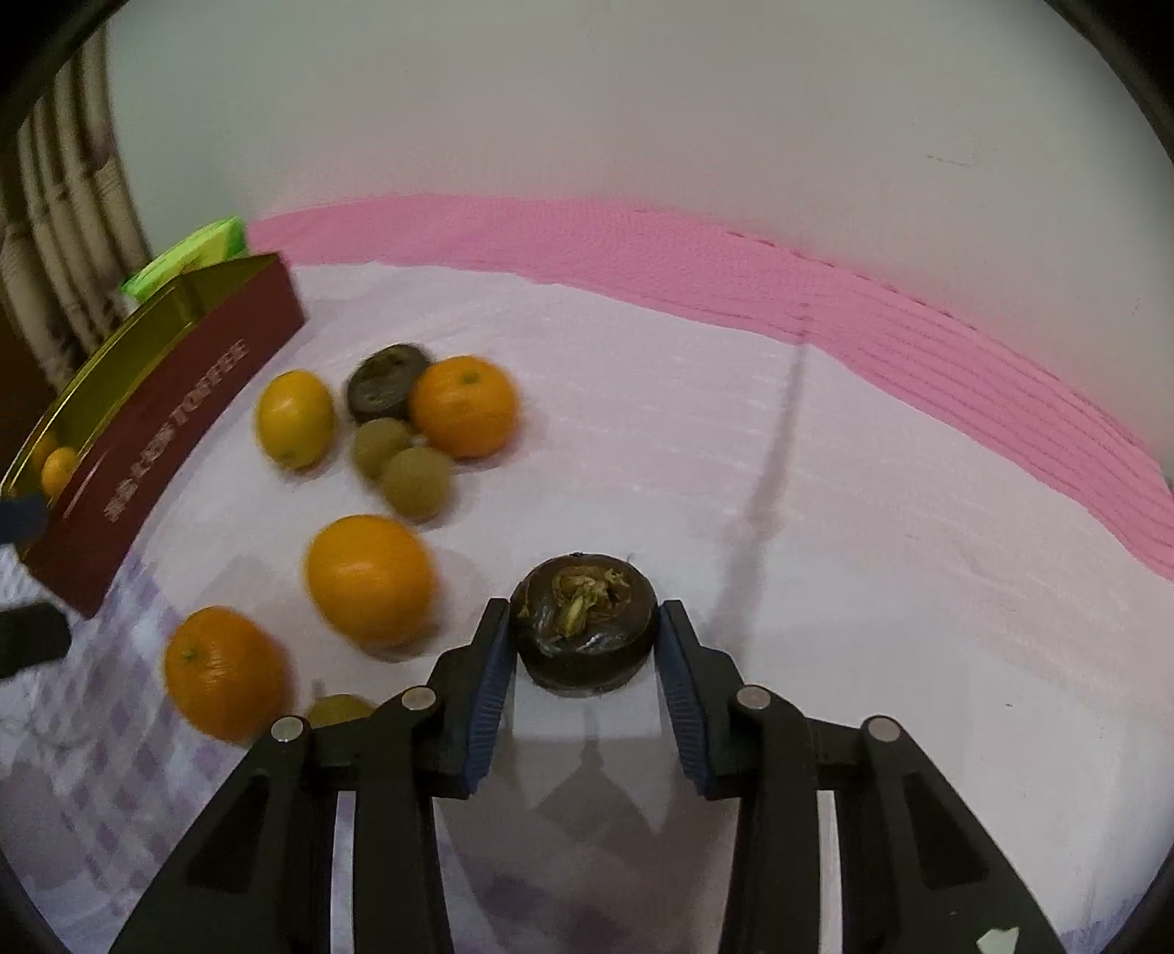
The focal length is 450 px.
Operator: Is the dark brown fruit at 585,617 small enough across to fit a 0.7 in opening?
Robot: No
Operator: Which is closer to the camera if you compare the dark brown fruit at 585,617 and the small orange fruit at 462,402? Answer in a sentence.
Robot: The dark brown fruit sits closer.
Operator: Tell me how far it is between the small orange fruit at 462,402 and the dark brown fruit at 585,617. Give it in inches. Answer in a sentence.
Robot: It's about 3.3 in.
